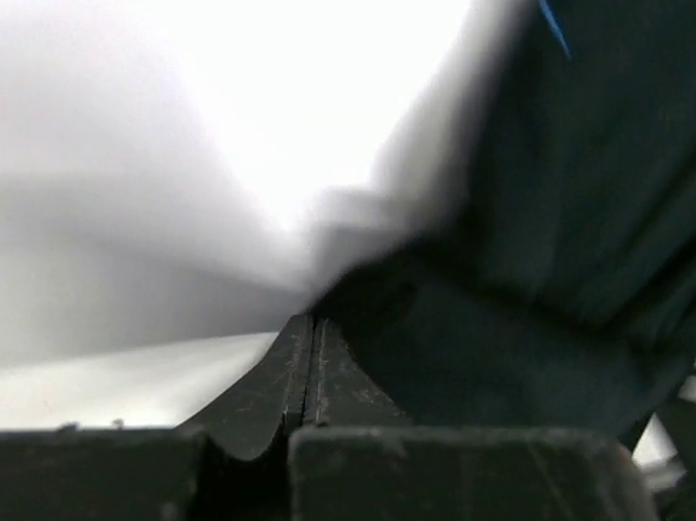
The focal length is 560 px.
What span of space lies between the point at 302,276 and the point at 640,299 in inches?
5.86

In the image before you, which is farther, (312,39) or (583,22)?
(583,22)

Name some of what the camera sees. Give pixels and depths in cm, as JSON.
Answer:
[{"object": "dark t-shirt", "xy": [592, 172], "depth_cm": 15.9}]

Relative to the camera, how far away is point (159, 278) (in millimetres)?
123

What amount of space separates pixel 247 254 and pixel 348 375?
0.140ft

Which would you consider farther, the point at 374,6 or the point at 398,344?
the point at 398,344

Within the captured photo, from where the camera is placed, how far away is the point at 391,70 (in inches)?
4.47

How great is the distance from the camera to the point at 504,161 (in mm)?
143

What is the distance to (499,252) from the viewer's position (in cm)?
16.1

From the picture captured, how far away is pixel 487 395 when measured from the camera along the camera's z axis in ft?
0.628

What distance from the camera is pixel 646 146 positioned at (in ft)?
0.533

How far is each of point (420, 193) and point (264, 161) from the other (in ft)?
0.139

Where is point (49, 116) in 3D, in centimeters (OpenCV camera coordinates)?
(-5.0, -2.4, 9.3)

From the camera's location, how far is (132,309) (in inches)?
4.95

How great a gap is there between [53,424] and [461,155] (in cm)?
12.2

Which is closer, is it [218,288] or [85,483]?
[85,483]

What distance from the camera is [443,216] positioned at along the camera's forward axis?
14.8 centimetres

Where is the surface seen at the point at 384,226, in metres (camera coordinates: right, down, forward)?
(0.009, -0.008, 0.141)
